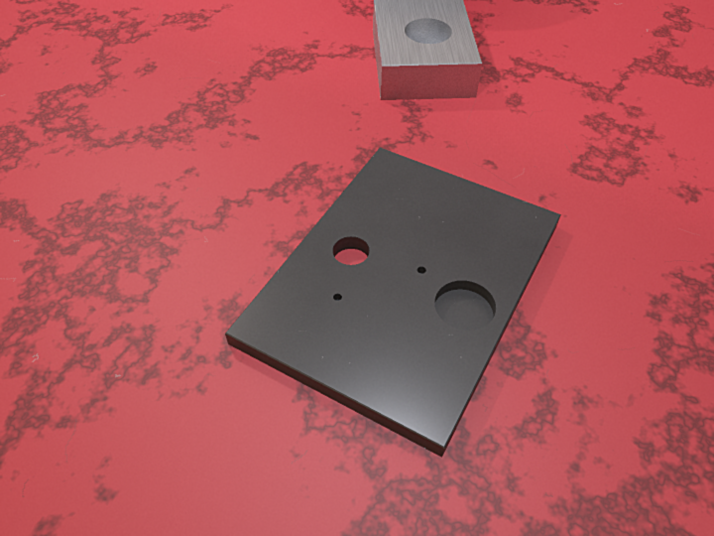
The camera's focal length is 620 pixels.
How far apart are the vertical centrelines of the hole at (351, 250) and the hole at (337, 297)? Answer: around 3.0 centimetres
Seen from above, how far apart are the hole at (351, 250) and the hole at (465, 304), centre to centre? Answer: around 6.3 centimetres
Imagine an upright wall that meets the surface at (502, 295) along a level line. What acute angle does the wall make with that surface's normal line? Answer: around 0°
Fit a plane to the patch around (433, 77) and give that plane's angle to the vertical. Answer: around 0°
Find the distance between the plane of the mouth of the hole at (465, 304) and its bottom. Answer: around 0.7 centimetres
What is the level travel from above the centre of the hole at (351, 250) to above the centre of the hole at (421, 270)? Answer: around 3.7 centimetres
